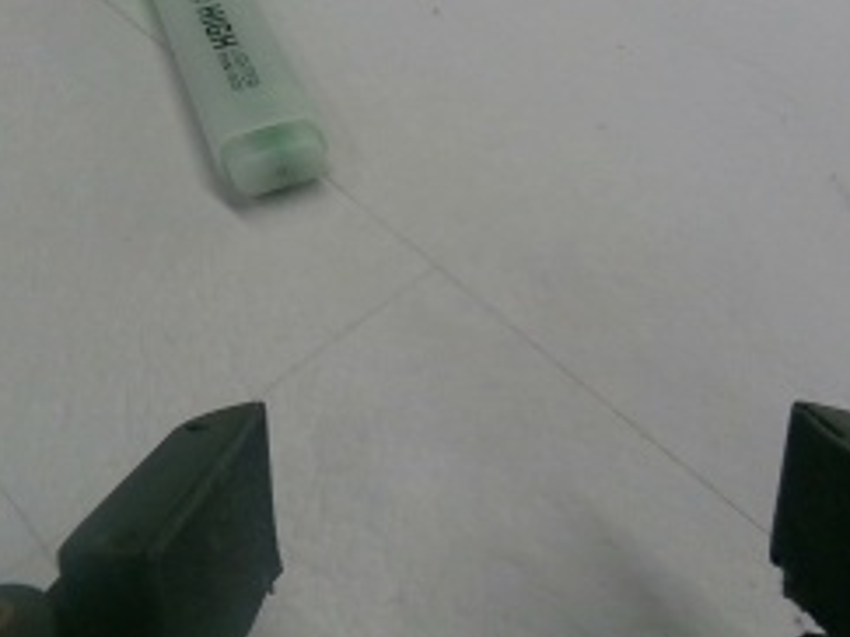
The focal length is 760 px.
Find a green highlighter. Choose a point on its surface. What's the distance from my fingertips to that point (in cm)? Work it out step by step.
Where the fingertips would meet: at (517, 453), depth ≈ 11.2 cm
Green highlighter: at (239, 82), depth ≈ 17.4 cm
Forward = object depth - fingertip depth = 17.4 - 11.2 = 6.2 cm
Right of the fingertips ≈ -5.9 cm
Down from the fingertips ≈ -8.1 cm
Total distance = √(forward² + right² + down²) = √(6.2² + (-5.9)² + (-8.1)²) = 11.8 cm
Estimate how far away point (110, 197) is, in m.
0.17
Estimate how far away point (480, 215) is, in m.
0.17
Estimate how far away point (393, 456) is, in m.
0.14
